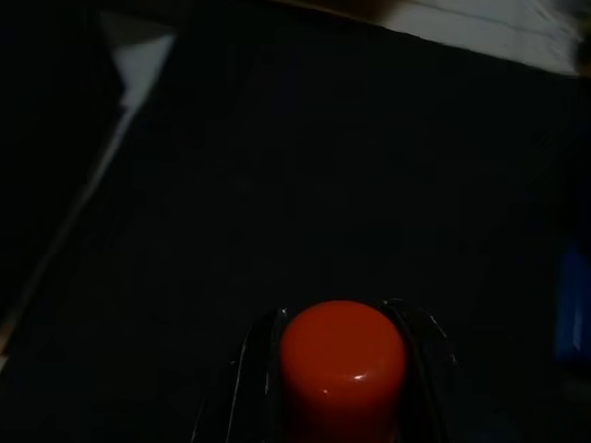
The z-distance from the camera to the spot at 254,138 is 504 mm.
The z-distance from the camera to the spot at 442,64 is 578 mm.
The z-distance from the camera to the spot at 382,129 is 521 mm.
The z-distance from the camera to the spot at 337,205 is 473 mm.
The z-distance from the camera to the spot at 372,114 is 530 mm.
The z-distance from the camera to the spot at 465,2 is 629 mm.
The camera is separated from the spot at 398,304 by 93 mm.
